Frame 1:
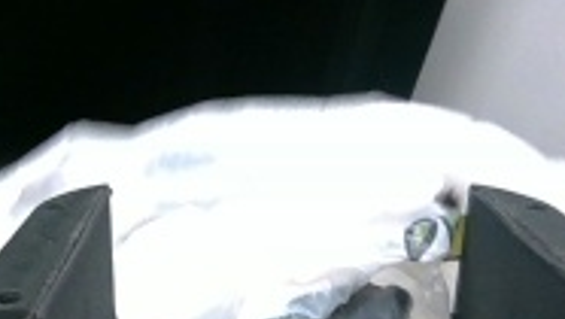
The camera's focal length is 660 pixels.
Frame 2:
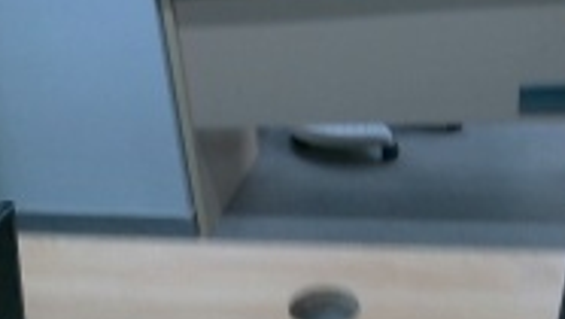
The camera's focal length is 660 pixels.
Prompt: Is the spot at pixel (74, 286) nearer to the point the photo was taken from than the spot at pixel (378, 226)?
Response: yes

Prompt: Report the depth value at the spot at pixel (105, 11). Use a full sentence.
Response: The camera sees the spot at pixel (105, 11) at a depth of 1.56 m.

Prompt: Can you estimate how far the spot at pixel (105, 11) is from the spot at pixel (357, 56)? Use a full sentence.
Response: The Euclidean distance from the spot at pixel (357, 56) to the spot at pixel (105, 11) measures 0.60 m.

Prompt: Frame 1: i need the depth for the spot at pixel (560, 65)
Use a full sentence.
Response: Relative to the camera, the spot at pixel (560, 65) sits at a depth of 1.60 m.

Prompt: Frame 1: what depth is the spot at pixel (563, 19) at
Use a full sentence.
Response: The estimated depth of the spot at pixel (563, 19) from the camera is 1.59 m.

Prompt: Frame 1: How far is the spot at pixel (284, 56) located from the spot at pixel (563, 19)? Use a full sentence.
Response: The actual distance between the spot at pixel (284, 56) and the spot at pixel (563, 19) is close to 0.68 m.

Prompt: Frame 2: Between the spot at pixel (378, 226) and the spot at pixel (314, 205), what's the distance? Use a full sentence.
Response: As the crow flies, the spot at pixel (378, 226) to the spot at pixel (314, 205) is 0.22 m.

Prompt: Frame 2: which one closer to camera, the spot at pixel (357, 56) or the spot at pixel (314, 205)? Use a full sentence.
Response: Of the spot at pixel (357, 56) and the spot at pixel (314, 205), the camera is closer to the spot at pixel (357, 56).

